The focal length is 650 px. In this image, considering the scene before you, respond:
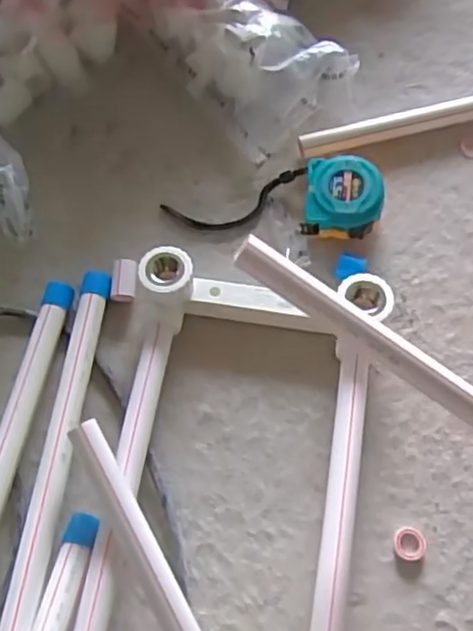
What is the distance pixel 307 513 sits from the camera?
0.469 metres

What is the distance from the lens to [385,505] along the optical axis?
0.469 meters

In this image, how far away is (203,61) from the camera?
0.585m

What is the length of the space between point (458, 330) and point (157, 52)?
36.7cm

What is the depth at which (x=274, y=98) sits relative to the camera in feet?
1.938

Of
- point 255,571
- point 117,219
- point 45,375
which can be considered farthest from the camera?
point 117,219

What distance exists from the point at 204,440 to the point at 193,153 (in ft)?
0.845

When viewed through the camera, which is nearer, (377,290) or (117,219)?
(377,290)

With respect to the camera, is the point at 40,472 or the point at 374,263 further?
the point at 374,263

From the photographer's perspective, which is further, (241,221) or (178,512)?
(241,221)

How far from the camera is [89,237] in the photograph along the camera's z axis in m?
0.557

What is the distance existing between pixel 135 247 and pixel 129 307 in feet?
0.185

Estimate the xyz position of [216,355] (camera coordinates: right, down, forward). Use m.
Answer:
(-0.016, 0.031, 0.519)

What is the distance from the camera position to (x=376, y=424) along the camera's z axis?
1.617 feet

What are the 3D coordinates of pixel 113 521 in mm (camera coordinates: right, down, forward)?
(-78, 130, 424)

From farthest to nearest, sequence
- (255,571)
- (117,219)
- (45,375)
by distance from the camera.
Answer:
(117,219) → (45,375) → (255,571)

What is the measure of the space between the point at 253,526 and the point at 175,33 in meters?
0.437

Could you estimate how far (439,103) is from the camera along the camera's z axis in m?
0.572

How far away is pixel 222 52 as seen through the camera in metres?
0.578

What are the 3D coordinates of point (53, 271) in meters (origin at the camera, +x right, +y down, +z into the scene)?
(-0.154, -0.037, 0.547)

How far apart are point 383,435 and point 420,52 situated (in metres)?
0.373

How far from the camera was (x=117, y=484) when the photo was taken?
428 mm
